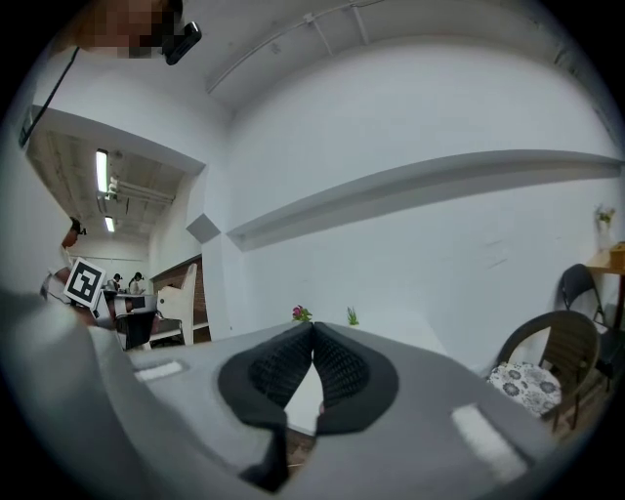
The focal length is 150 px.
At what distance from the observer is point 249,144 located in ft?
3.54

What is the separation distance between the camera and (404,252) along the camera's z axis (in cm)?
67.0

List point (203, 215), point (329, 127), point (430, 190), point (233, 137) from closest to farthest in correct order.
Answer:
point (430, 190)
point (329, 127)
point (203, 215)
point (233, 137)

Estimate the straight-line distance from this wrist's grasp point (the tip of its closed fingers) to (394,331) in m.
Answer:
0.69

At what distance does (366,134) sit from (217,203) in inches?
46.06

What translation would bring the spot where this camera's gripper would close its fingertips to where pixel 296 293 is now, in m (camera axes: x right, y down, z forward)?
(-0.106, 0.238, 0.818)

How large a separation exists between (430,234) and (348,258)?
443 mm

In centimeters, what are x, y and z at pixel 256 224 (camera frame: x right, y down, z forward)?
(-41.4, -17.5, 101.4)

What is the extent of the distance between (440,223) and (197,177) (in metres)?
1.94

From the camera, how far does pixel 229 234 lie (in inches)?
43.79

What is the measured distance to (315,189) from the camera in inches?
28.74

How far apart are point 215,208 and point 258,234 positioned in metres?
0.42

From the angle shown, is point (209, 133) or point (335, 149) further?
point (209, 133)

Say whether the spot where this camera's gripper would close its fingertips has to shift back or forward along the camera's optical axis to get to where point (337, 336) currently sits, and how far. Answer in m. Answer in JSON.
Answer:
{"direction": "back", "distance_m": 0.021}

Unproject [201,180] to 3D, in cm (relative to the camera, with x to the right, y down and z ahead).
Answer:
(-101.4, -61.8, 107.5)

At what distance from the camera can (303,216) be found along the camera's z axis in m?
0.95

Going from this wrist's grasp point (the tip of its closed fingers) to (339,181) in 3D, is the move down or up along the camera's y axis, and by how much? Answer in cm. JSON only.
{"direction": "up", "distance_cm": 38.1}

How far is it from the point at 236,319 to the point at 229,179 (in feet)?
3.88

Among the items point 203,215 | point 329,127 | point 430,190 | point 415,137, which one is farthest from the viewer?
point 203,215

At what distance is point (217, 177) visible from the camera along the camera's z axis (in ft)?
3.61

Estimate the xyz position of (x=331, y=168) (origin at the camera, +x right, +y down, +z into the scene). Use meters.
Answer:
(0.091, -0.411, 0.700)

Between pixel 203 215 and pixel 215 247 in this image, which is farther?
pixel 215 247

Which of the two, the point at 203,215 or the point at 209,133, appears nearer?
the point at 203,215

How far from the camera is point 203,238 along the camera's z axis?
1166 mm

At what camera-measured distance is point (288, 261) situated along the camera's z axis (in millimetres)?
970

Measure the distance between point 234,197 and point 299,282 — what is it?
0.83 metres

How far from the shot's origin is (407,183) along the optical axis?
0.68 metres
